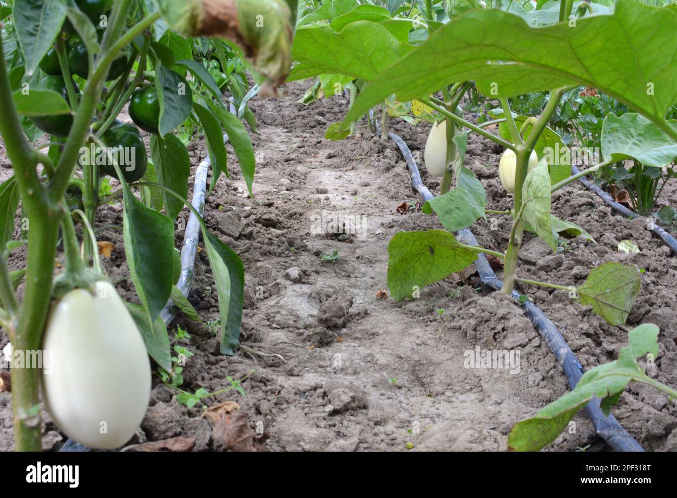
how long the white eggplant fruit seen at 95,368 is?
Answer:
It comes to about 0.122 meters.
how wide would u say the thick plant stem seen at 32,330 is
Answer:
Somewhere near 0.023 meters.
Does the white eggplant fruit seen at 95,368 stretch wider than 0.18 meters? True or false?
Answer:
false
